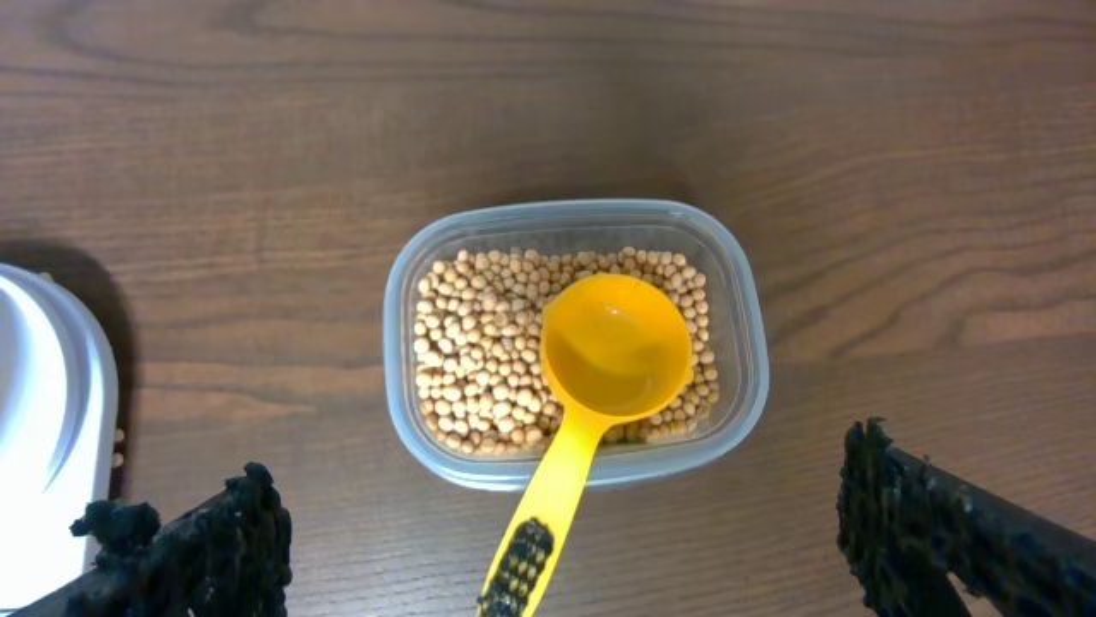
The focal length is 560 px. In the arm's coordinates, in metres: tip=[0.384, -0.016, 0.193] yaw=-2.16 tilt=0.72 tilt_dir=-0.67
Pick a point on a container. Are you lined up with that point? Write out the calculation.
Container: pixel (603, 225)
Going straight down, the gripper lands at: (520, 487)
Gap right in the image ≈ 0.036 m
Gap up in the image ≈ 0.115 m
Image right, in the arm's axes = (cos(yaw), sin(yaw)) = (cos(-2.16), sin(-2.16)) = (-0.556, -0.831)
Image up, in the arm's axes = (-sin(yaw), cos(yaw)) = (0.831, -0.556)
Move = gap right · image right + gap up · image up = 0.036 · (-0.556, -0.831) + 0.115 · (0.831, -0.556) = (0.076, -0.094) m
Goal = tip + move = (0.384, -0.016) + (0.076, -0.094) = (0.460, -0.110) m
Length of the move = √(0.076² + (-0.094)²) = 0.121 m
Lined up (within 0.02 m)? 0.121 ≥ 0.02, so no
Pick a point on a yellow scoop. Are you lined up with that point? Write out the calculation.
Yellow scoop: pixel (613, 340)
Going straight down, the gripper lands at: (520, 487)
Gap right in the image ≈ 0.041 m
Gap up in the image ≈ 0.062 m
Image right, in the arm's axes = (cos(yaw), sin(yaw)) = (cos(-2.16), sin(-2.16)) = (-0.556, -0.831)
Image up, in the arm's axes = (-sin(yaw), cos(yaw)) = (0.831, -0.556)
Move = gap right · image right + gap up · image up = 0.041 · (-0.556, -0.831) + 0.062 · (0.831, -0.556) = (0.029, -0.069) m
Goal = tip + move = (0.384, -0.016) + (0.029, -0.069) = (0.413, -0.085) m
Length of the move = √(0.029² + (-0.069)²) = 0.075 m
Lined up (within 0.02 m)? 0.075 ≥ 0.02, so no
